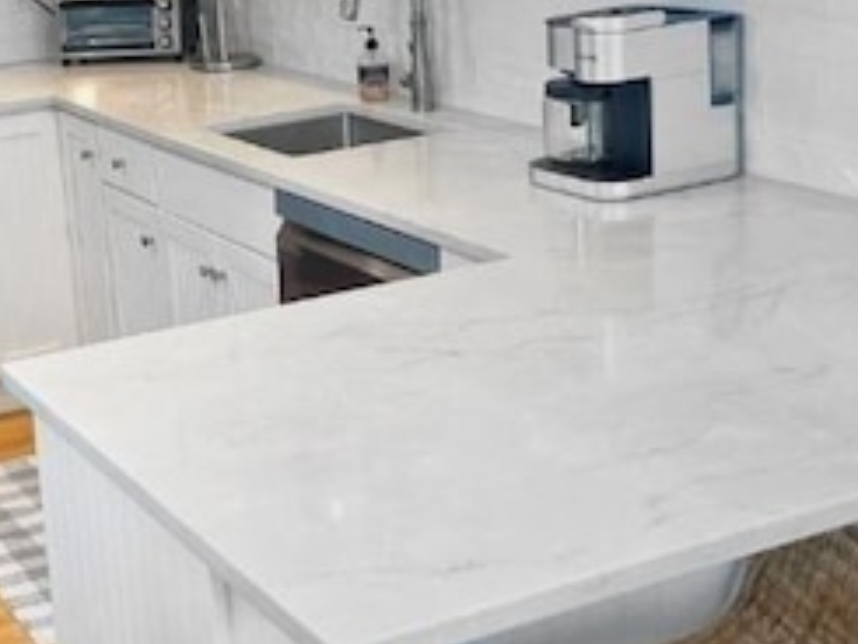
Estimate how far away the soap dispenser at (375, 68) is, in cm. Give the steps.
Opposite edges: (370, 24), (373, 102)
Physical size ~ 20.0 cm
Size in pixels = sqrt((373 - 370)**2 + (102 - 24)**2) = 78 px
Focal length ~ 1680 px
Depth = focal length * physical size / size in pixels = 1680 * 20.0 / 78 = 430.8 cm
